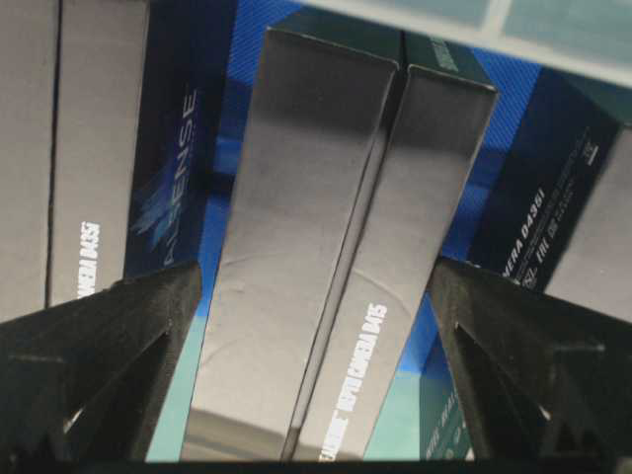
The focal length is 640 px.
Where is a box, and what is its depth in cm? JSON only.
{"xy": [328, 66], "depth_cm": 14.0}
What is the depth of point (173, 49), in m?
0.169
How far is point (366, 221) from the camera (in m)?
0.156
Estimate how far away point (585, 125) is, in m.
0.163
